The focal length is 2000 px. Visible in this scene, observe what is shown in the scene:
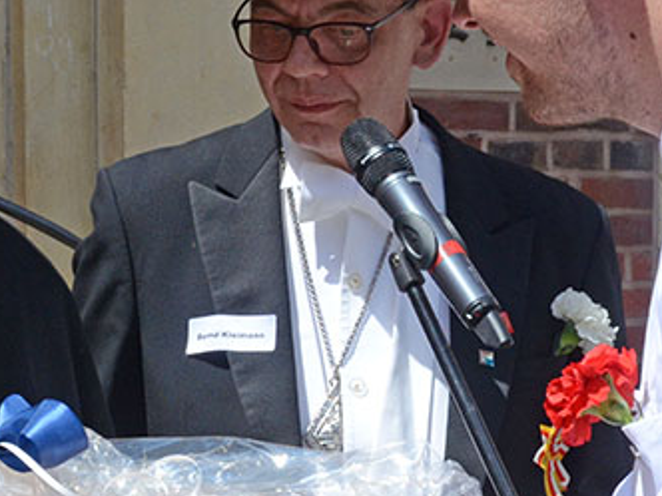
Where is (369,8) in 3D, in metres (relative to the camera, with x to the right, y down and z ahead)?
(0.06, -0.39, 3.34)

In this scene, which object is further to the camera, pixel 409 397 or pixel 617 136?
pixel 617 136

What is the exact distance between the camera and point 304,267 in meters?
3.35

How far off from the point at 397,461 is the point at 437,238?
0.37 m

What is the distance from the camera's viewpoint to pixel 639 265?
20.2 ft

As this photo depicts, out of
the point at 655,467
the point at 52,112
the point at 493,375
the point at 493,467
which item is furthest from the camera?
the point at 52,112

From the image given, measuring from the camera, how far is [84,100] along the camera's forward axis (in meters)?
5.23

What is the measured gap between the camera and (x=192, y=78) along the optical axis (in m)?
5.29

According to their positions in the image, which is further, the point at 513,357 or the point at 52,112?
the point at 52,112

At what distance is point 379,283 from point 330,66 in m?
0.37

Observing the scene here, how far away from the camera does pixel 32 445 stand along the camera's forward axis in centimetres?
239

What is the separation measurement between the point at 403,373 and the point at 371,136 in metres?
0.79

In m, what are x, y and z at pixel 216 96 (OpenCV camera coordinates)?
(-0.30, -0.40, 5.32)

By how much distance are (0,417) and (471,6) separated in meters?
0.80

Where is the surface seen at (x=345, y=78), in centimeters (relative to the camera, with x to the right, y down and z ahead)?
(2, -28, 329)

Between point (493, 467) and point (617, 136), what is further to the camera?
point (617, 136)

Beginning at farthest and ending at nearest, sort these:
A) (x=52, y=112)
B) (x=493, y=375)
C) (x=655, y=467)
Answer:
(x=52, y=112)
(x=493, y=375)
(x=655, y=467)

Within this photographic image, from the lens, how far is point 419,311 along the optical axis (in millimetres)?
2495

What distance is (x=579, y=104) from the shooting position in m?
1.96

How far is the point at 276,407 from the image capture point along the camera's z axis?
3133 millimetres

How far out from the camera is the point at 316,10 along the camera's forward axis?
10.9ft

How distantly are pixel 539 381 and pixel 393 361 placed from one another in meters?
0.24

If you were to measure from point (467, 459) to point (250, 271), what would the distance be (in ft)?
1.53
